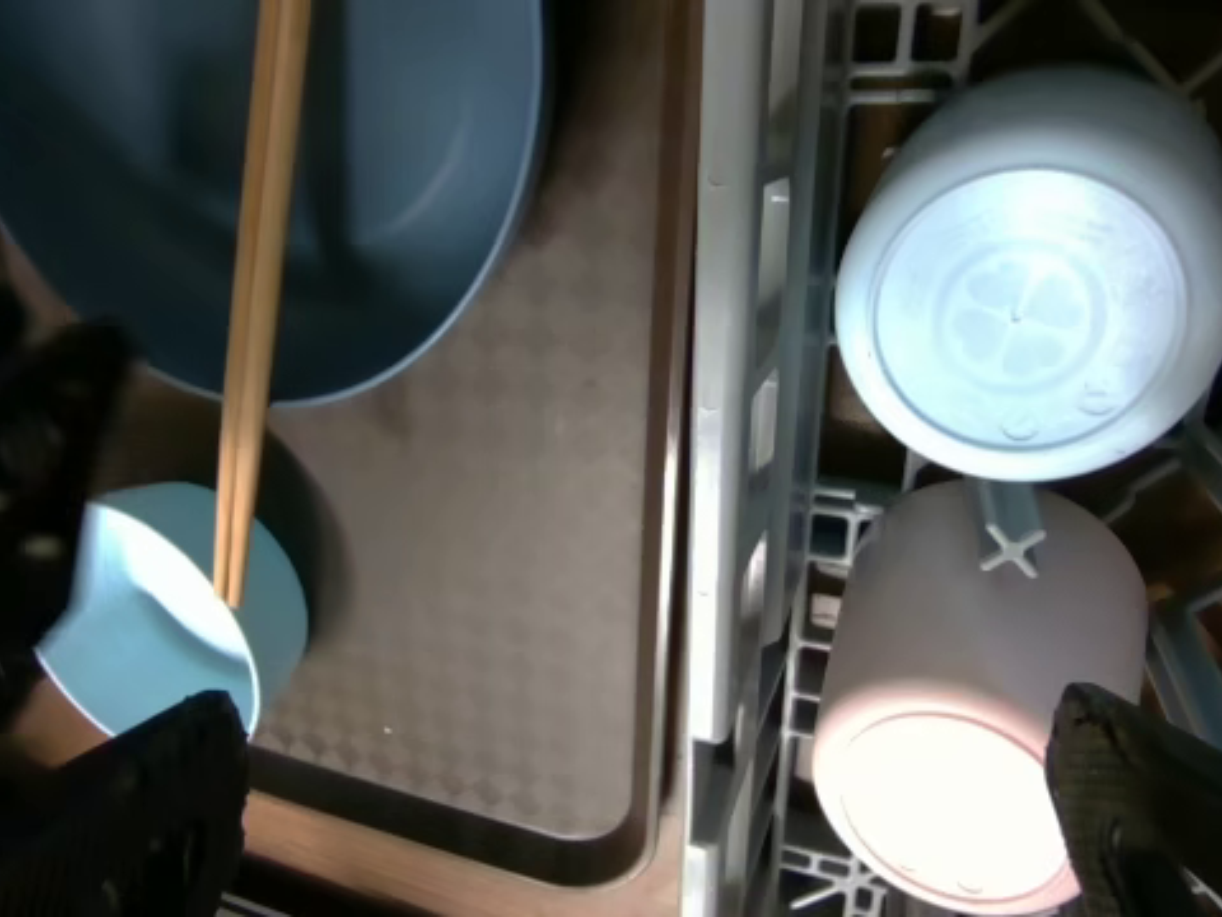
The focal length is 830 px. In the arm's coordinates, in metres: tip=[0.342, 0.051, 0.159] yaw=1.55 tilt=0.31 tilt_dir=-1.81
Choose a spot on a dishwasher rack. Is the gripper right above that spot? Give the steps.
Dishwasher rack: at (765, 179)
Where the gripper would land: (743, 507)
Offset right in the picture ≈ 0.000 m
Offset up in the picture ≈ 0.060 m
Picture right, in the arm's axes = (cos(yaw), sin(yaw)) = (cos(1.55), sin(1.55)) = (0.021, 1.000)
Picture up, in the arm's axes = (-sin(yaw), cos(yaw)) = (-1.000, 0.021)
Move = offset right * picture right + offset up * picture up = 0.000 * (0.021, 1.000) + 0.060 * (-1.000, 0.021) = (-0.060, 0.001) m
Target = tip + move = (0.342, 0.051) + (-0.060, 0.001) = (0.282, 0.052) m
Distance to move = sqrt((-0.060)^2 + 0.001^2) = 0.060 m
Lined up (within 0.02 m)? 0.060 >= 0.02, so no
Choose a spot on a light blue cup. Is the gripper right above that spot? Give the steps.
Light blue cup: at (146, 645)
Where the gripper would land: (743, 507)
Offset right in the picture ≈ -0.275 m
Offset up in the picture ≈ -0.145 m
Picture right, in the arm's axes = (cos(yaw), sin(yaw)) = (cos(1.55), sin(1.55)) = (0.021, 1.000)
Picture up, in the arm's axes = (-sin(yaw), cos(yaw)) = (-1.000, 0.021)
Move = offset right * picture right + offset up * picture up = -0.275 * (0.021, 1.000) + (-0.145) * (-1.000, 0.021) = (0.139, -0.278) m
Target = tip + move = (0.342, 0.051) + (0.139, -0.278) = (0.481, -0.227) m
Distance to move = sqrt(0.139^2 + (-0.278)^2) = 0.311 m
Lined up (within 0.02 m)? 0.311 >= 0.02, so no
